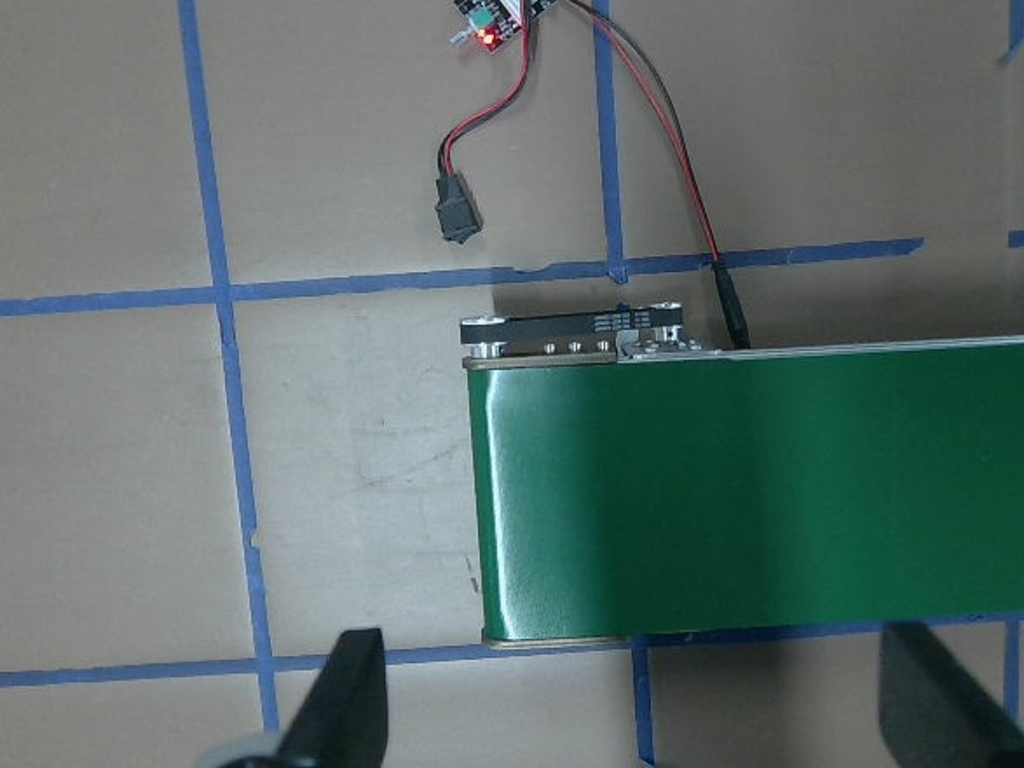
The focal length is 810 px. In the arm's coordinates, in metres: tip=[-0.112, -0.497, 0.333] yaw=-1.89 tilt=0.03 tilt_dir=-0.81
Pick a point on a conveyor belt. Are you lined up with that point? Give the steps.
Conveyor belt: pixel (787, 489)
Where the gripper would land: (582, 420)
Offset right in the picture ≈ 0.109 m
Offset up in the picture ≈ -0.040 m
Picture right, in the arm's axes = (cos(yaw), sin(yaw)) = (cos(-1.89), sin(-1.89)) = (-0.314, -0.949)
Picture up, in the arm's axes = (-sin(yaw), cos(yaw)) = (0.949, -0.314)
Move = offset right · picture right + offset up · picture up = 0.109 · (-0.314, -0.949) + (-0.040) · (0.949, -0.314) = (-0.072, -0.091) m
New position = tip + move = (-0.112, -0.497) + (-0.072, -0.091) = (-0.184, -0.588) m
Length of the move = √((-0.072)² + (-0.091)²) = 0.116 m
Lined up (within 0.02 m)? 0.116 ≥ 0.02, so no
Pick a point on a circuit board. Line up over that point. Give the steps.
Circuit board: pixel (506, 6)
Where the gripper would land: (582, 420)
Offset right in the picture ≈ -0.038 m
Offset up in the picture ≈ 0.232 m
Picture right, in the arm's axes = (cos(yaw), sin(yaw)) = (cos(-1.89), sin(-1.89)) = (-0.314, -0.949)
Picture up, in the arm's axes = (-sin(yaw), cos(yaw)) = (0.949, -0.314)
Move = offset right · picture right + offset up · picture up = -0.038 · (-0.314, -0.949) + 0.232 · (0.949, -0.314) = (0.232, -0.037) m
New position = tip + move = (-0.112, -0.497) + (0.232, -0.037) = (0.120, -0.534) m
Length of the move = √(0.232² + (-0.037)²) = 0.235 m
Lined up to begin with (within 0.02 m)? 0.235 ≥ 0.02, so no
